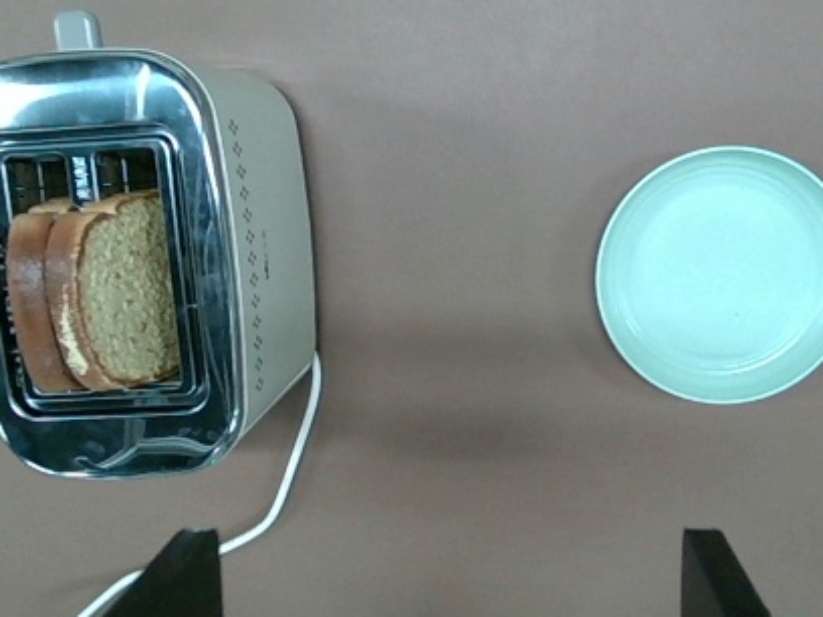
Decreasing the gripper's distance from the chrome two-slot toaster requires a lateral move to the left.
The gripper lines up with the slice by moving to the left.
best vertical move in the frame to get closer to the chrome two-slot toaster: up
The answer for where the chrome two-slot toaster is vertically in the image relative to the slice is up.
